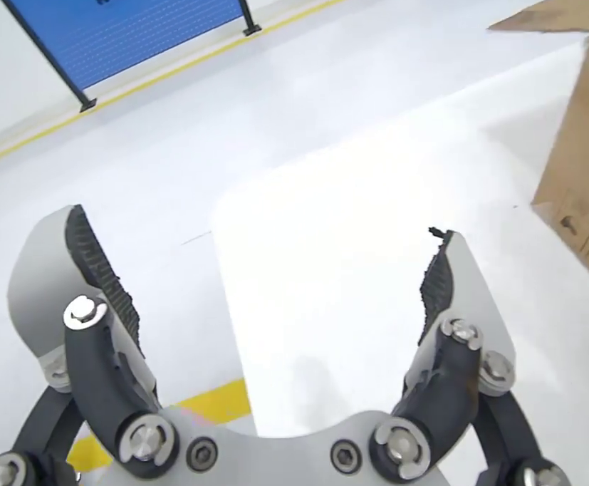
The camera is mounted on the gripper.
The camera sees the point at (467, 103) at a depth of 42.4 centimeters.
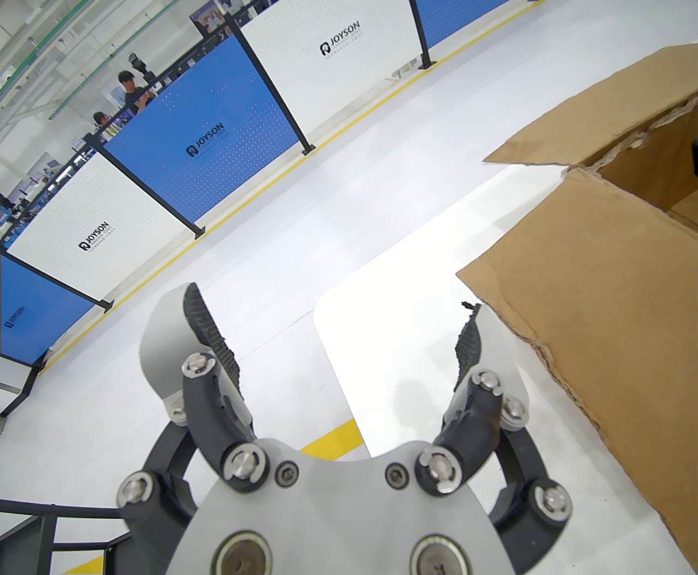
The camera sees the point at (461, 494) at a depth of 7.0 centimeters.
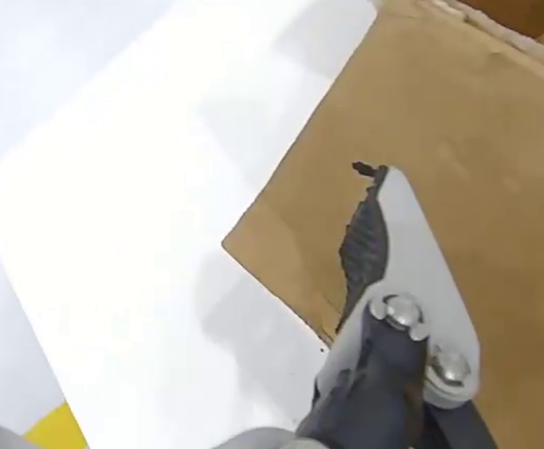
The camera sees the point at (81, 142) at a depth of 36.9 centimeters.
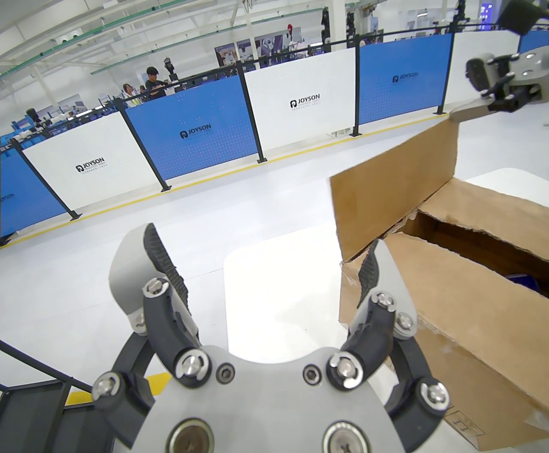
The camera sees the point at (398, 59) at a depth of 245.7 centimeters.
